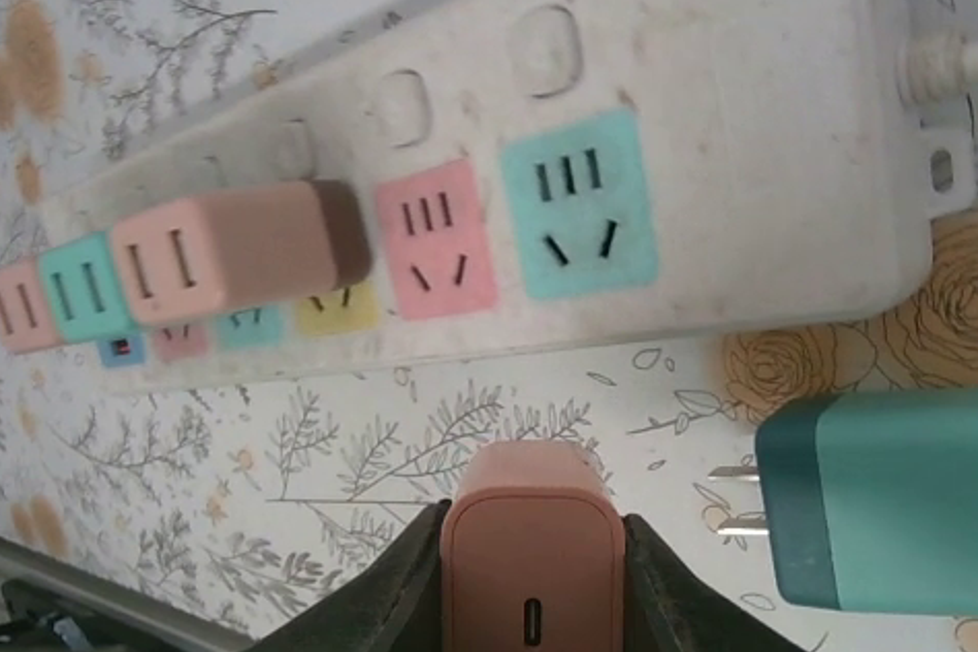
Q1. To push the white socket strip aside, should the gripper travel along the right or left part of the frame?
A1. right

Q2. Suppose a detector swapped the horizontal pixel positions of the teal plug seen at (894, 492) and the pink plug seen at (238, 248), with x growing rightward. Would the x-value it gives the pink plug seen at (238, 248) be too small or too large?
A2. too large

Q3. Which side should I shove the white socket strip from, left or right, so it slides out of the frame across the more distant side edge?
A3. right

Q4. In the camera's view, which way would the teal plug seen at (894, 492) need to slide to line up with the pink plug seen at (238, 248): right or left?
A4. left

